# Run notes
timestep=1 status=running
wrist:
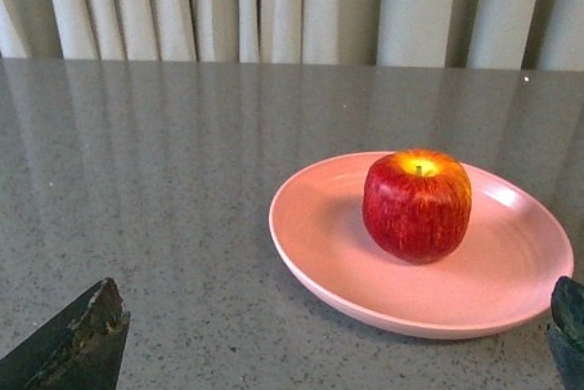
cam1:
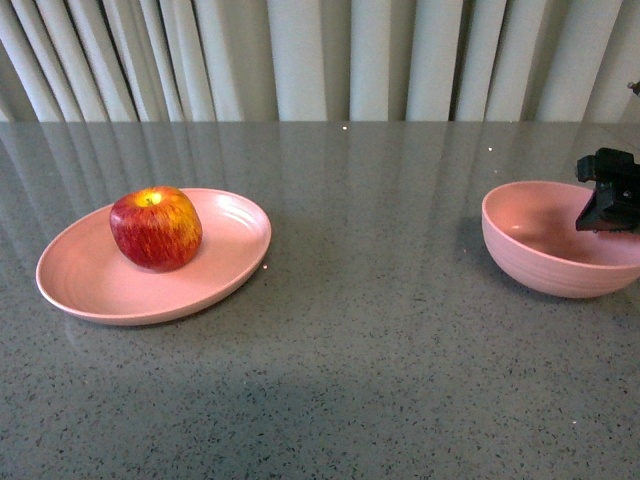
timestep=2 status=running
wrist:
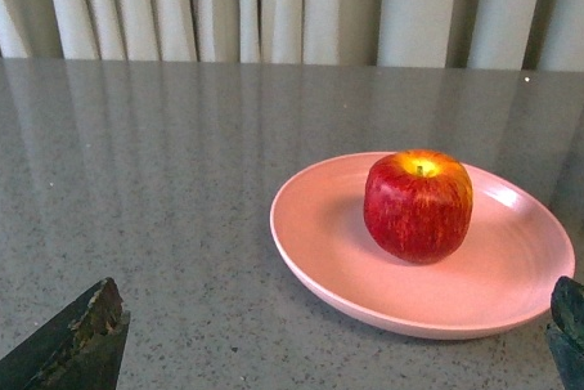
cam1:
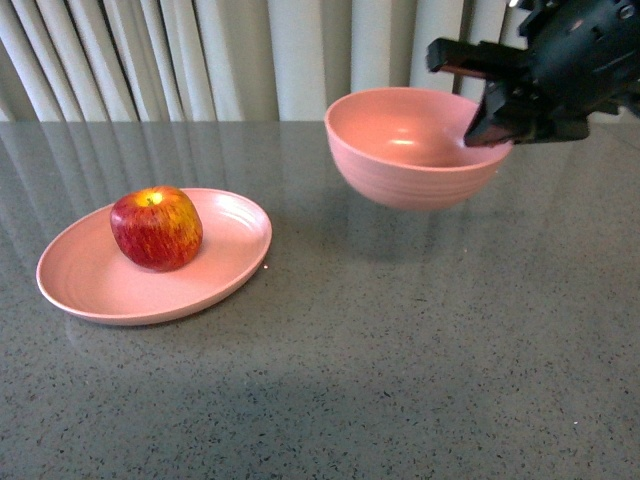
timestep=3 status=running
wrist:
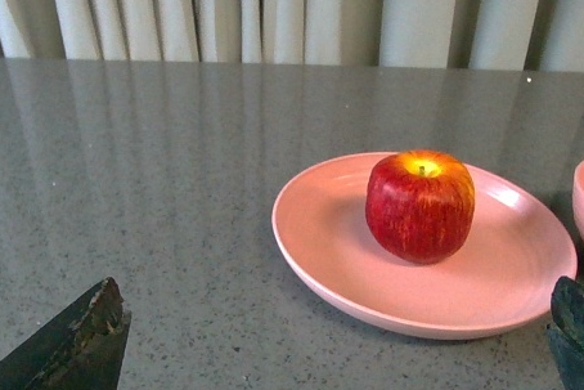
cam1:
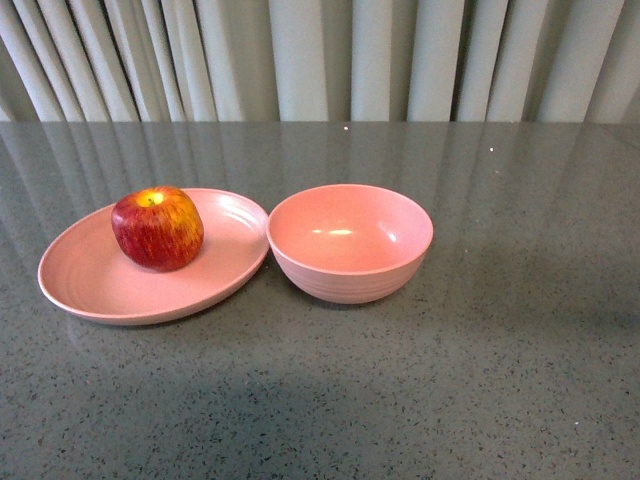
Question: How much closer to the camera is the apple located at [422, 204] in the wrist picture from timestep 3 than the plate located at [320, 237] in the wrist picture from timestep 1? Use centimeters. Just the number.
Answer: 6.0

